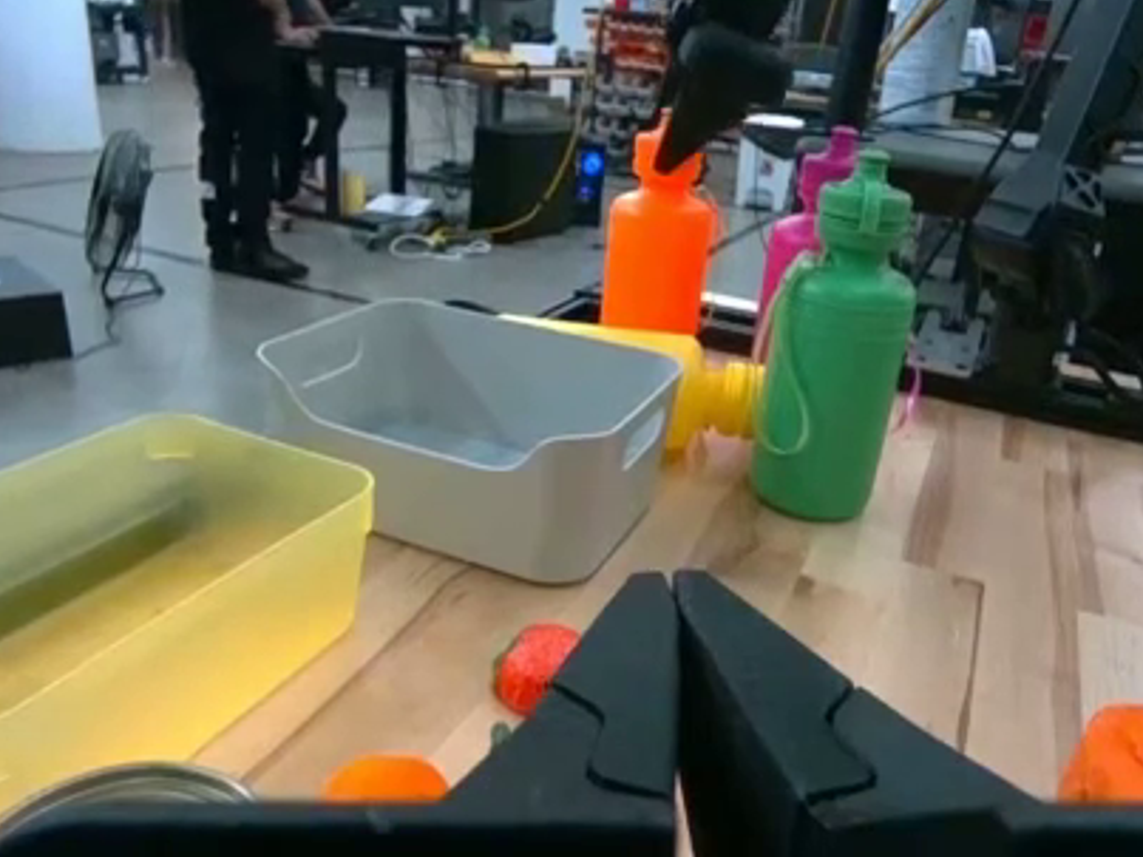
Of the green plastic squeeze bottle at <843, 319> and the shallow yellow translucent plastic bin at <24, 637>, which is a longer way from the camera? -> the green plastic squeeze bottle
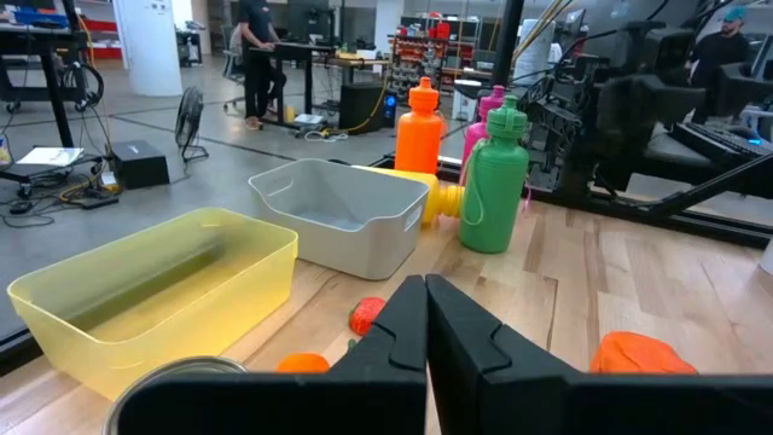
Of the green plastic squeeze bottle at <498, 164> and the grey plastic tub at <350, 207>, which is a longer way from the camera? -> the grey plastic tub
